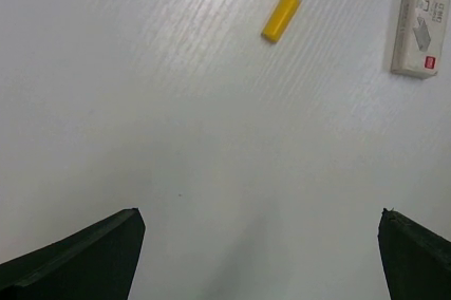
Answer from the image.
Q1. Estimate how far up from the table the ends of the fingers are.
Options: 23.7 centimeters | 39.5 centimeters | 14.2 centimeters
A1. 14.2 centimeters

